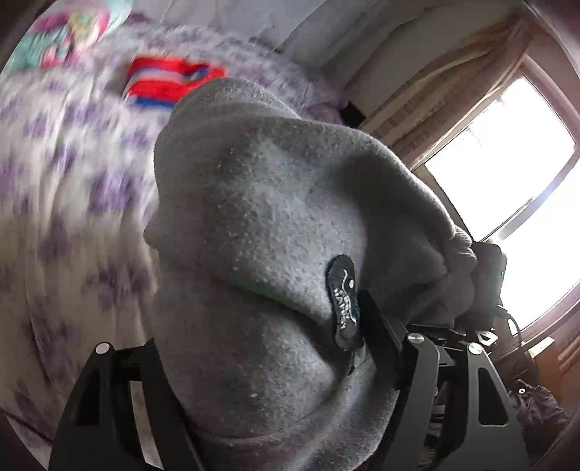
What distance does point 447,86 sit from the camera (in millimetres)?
560

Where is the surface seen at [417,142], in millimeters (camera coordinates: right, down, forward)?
(520, -392, 739)

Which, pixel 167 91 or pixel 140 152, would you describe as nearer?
pixel 140 152

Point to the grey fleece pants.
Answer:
[276,232]

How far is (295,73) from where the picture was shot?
68.3 cm

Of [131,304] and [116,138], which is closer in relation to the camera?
[131,304]

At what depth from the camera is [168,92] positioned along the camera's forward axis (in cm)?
27.0

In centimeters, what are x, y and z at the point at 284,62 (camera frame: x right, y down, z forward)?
(-1.9, -66.0, 64.3)

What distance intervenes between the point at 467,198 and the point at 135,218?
1.27m

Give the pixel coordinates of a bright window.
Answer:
(508, 163)

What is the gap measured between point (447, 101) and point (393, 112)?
0.861 ft

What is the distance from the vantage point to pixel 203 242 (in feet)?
0.18

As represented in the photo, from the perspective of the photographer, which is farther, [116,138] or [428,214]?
[116,138]

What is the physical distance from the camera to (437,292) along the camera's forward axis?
10.0 cm

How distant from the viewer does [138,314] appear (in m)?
0.13

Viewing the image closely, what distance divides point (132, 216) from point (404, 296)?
0.732 ft

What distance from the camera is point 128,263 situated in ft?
0.48

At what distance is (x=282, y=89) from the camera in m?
0.65

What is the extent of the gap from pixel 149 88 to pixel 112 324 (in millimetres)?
339
